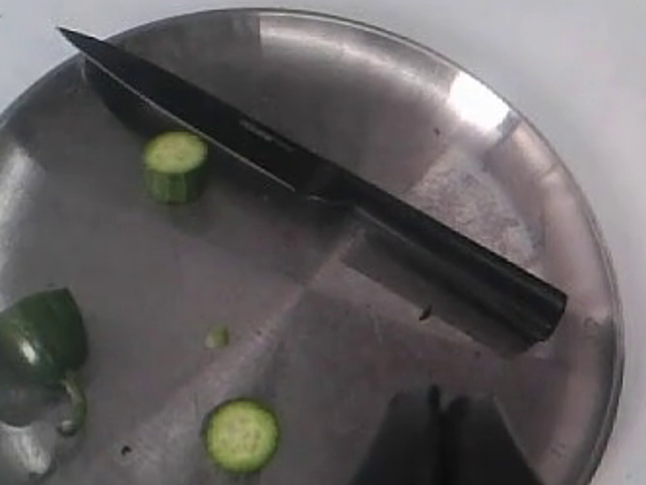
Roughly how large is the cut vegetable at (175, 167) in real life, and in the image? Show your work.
Real size ~ 2.8 cm
Opposite edges: (175, 132), (175, 202)
Size in the image = 202 - 132 = 70 px
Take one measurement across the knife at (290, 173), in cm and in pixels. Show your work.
Real size ~ 22.4 cm
Opposite edges: (84, 56), (555, 324)
Size in the image = sqrt((555 - 84)**2 + (324 - 56)**2) = 542 px
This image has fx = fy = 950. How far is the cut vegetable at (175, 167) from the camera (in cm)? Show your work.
Distance from the camera = focal length * real size / size in the image = 950 * 2.8 / 70 = 38.0 cm
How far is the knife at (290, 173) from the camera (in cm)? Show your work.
Distance from the camera = focal length * real size / size in the image = 950 * 22.4 / 542 = 39.3 cm
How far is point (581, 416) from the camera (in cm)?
38.6
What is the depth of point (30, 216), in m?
0.37
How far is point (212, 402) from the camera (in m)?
0.35
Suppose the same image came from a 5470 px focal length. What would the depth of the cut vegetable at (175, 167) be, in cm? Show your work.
Distance from the camera = focal length * real size / size in the image = 5470 * 2.8 / 70 = 218.8 cm
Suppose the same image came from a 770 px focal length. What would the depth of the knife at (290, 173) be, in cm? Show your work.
Distance from the camera = focal length * real size / size in the image = 770 * 22.4 / 542 = 31.8 cm
